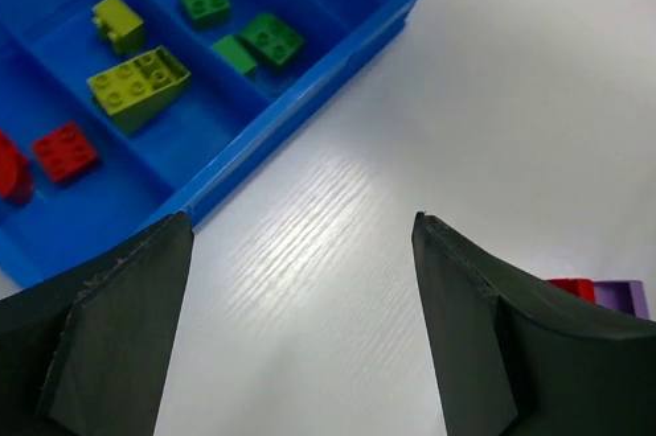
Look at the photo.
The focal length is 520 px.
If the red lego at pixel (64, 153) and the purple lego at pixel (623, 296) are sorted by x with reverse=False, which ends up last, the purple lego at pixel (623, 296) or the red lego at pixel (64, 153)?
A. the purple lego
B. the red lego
A

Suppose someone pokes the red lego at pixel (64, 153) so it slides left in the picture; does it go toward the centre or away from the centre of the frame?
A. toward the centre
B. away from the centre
B

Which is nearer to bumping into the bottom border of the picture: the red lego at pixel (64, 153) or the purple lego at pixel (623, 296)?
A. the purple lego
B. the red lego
A

